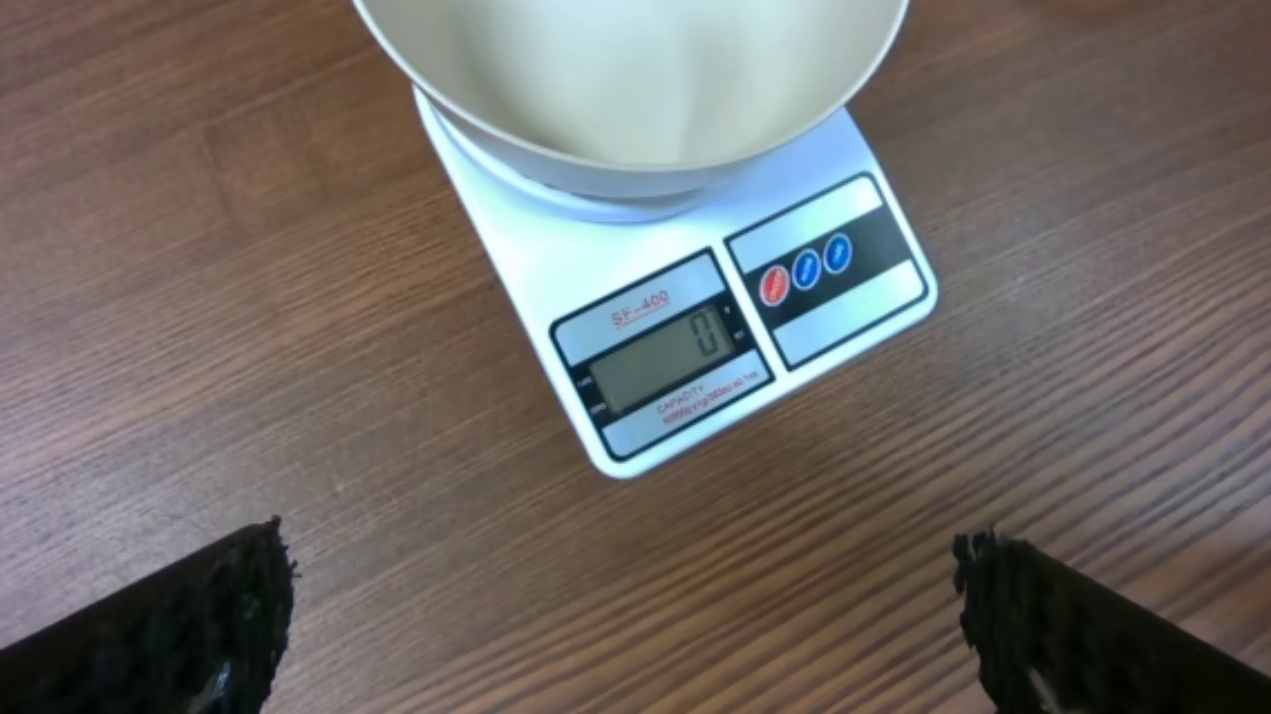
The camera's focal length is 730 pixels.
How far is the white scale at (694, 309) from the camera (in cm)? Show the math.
Actual size ≈ 14.9 cm
Edge pixels: (509, 293), (851, 122)
Size in the image = √((851 - 509)² + (293 - 122)²) = 382 px
Distance = focal length × actual size / size in the image = 730 × 14.9 / 382 = 28.5 cm
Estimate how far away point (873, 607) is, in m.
0.27
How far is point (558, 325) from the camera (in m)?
0.26
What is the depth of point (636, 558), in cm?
26.7
